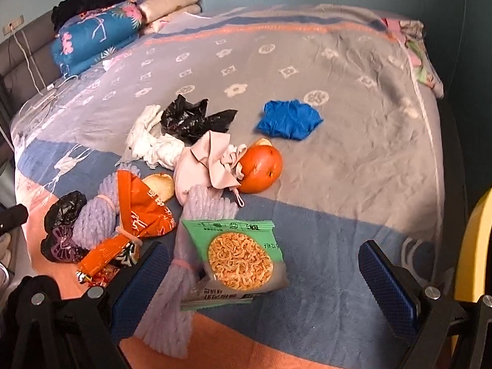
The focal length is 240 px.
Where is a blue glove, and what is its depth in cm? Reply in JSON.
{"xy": [294, 119], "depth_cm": 29.6}
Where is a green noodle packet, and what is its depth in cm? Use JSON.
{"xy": [210, 292], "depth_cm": 13.7}
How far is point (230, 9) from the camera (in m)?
1.534
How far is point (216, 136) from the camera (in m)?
0.224
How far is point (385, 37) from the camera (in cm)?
50.4
